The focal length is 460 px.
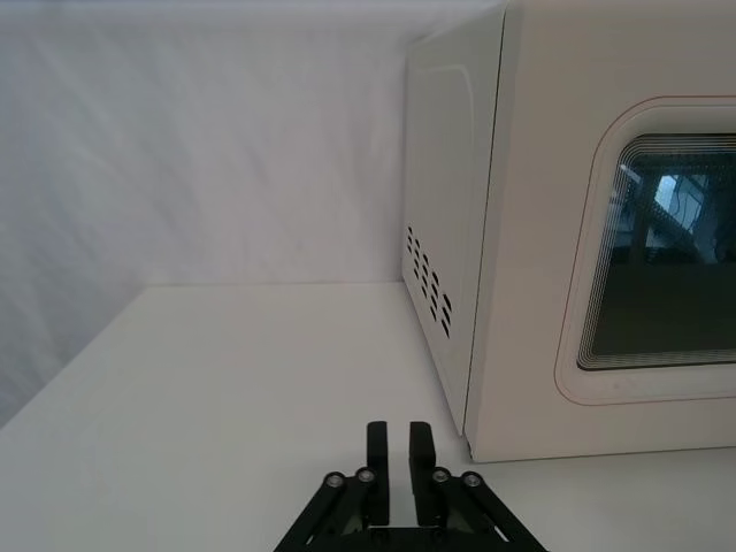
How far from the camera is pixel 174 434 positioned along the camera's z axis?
29.5 cm

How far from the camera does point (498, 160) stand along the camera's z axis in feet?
0.639

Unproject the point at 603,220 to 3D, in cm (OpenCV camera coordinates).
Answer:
(10.4, -2.5, 20.5)

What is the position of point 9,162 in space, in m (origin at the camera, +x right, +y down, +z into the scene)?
(-0.362, -0.114, 0.451)

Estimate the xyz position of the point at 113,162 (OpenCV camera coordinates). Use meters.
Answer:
(-0.263, -0.115, 0.460)

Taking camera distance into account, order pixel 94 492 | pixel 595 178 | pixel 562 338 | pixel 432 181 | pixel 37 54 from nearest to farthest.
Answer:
pixel 595 178 < pixel 562 338 < pixel 94 492 < pixel 432 181 < pixel 37 54

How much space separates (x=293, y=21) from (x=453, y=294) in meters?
0.308

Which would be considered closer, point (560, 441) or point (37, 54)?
point (560, 441)

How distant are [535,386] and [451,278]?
8.2cm

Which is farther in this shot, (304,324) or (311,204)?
(311,204)

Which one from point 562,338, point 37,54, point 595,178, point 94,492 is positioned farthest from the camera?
point 37,54

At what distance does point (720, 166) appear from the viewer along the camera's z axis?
20.5 centimetres

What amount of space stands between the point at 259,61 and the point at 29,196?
0.909 ft

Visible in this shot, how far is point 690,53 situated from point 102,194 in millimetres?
501

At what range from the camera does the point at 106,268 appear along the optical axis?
506 millimetres

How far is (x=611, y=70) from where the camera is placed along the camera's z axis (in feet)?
0.580

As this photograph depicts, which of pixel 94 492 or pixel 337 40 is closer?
pixel 94 492

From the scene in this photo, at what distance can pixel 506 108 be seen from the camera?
7.29 inches

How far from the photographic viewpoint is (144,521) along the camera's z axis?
0.234 metres

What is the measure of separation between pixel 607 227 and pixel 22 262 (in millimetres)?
568

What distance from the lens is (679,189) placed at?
0.683ft

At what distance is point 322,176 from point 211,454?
30.0 centimetres

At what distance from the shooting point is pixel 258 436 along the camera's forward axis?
0.959 feet
